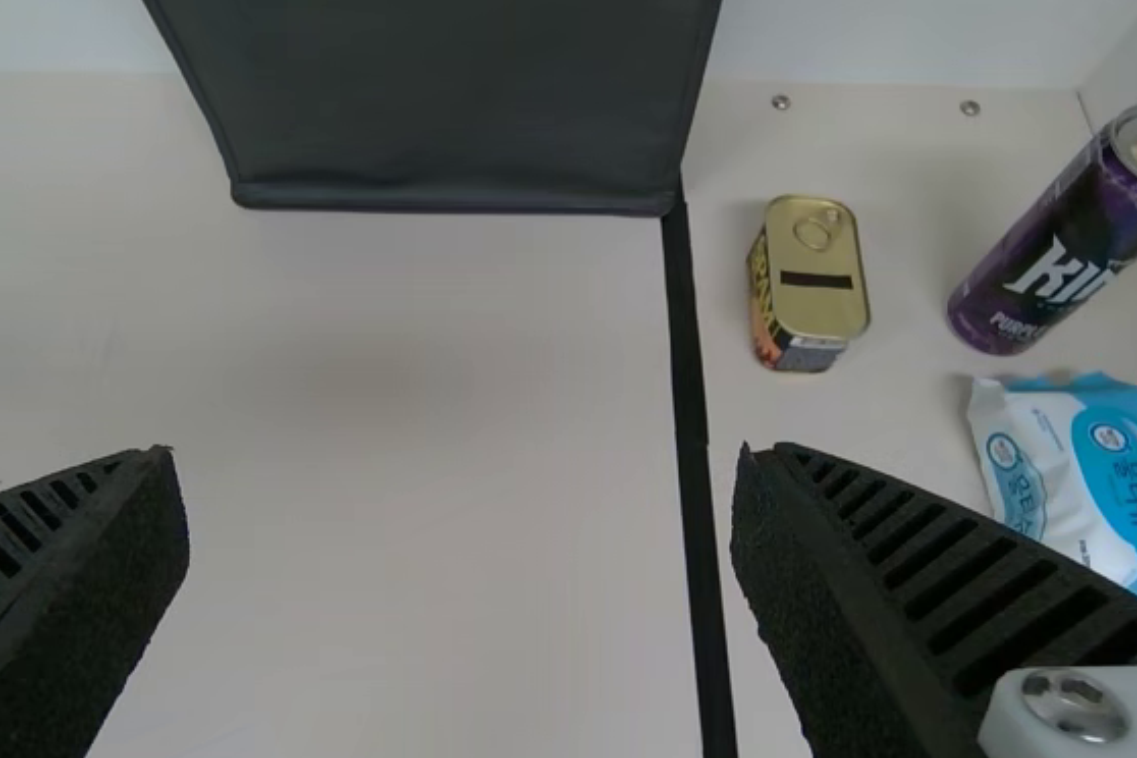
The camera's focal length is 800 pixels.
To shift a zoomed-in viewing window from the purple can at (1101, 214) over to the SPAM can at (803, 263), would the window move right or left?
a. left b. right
a
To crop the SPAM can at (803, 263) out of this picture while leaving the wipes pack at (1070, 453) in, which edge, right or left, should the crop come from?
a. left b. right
a
